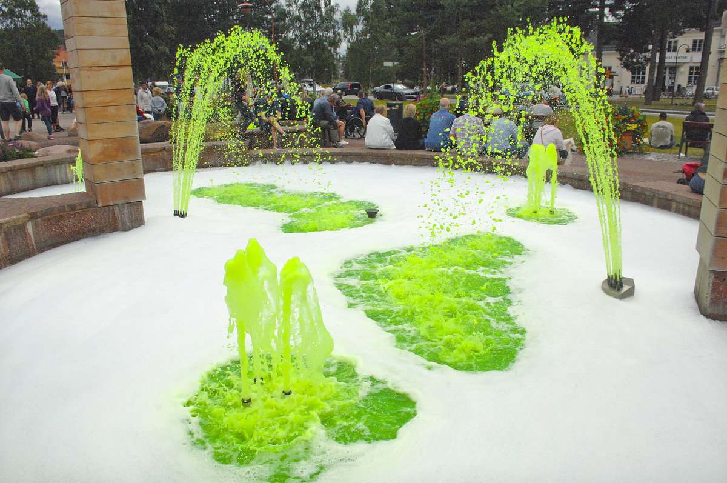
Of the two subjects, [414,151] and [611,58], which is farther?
[611,58]

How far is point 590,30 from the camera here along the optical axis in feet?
111

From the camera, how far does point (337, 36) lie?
52750 millimetres

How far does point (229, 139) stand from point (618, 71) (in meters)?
63.1

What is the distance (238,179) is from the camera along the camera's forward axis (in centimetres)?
945

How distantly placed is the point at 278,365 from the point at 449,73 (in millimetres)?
38807

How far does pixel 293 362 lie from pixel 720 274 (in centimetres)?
286

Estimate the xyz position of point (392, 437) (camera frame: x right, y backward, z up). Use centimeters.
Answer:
(14, -276, -96)

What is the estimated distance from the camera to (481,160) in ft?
30.3

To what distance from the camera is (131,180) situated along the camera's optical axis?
5.95 metres

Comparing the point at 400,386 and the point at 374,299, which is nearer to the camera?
the point at 400,386

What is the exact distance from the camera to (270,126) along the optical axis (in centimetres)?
1140

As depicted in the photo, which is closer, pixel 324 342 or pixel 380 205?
pixel 324 342

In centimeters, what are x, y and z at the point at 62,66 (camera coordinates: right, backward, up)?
(-3450, -6444, 2001)

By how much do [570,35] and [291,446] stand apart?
30.4 metres

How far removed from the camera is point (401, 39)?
38656mm

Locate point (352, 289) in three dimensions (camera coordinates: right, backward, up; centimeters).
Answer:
(-9, -458, -40)

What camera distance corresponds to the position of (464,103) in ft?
50.1

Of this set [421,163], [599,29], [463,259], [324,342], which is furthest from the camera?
[599,29]

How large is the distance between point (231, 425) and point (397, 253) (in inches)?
116

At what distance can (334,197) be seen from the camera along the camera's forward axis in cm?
804

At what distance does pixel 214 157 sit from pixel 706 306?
8707 millimetres

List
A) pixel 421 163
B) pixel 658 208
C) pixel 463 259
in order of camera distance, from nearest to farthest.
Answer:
pixel 463 259
pixel 658 208
pixel 421 163
